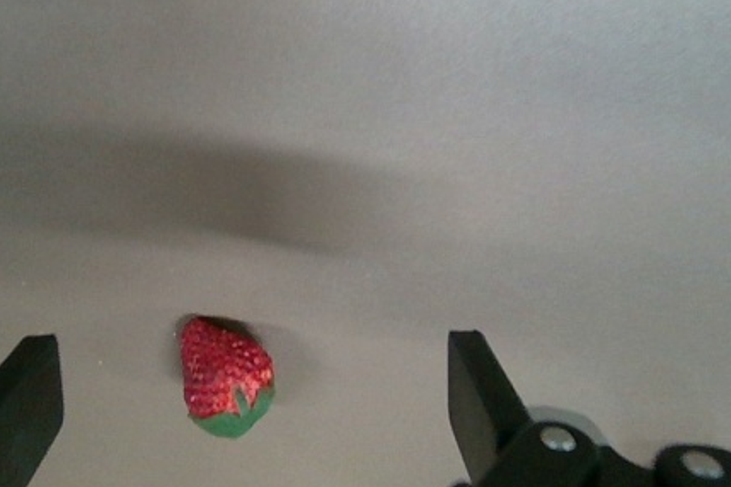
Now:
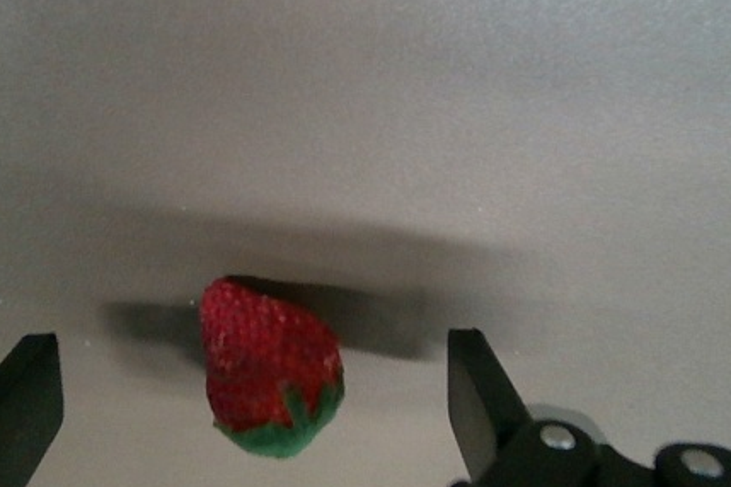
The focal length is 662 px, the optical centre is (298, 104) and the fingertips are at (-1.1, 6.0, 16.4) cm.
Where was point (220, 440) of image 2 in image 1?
[190, 427]
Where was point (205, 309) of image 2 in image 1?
[184, 338]
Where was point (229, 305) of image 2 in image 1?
[200, 337]
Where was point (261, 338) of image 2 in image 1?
[221, 358]
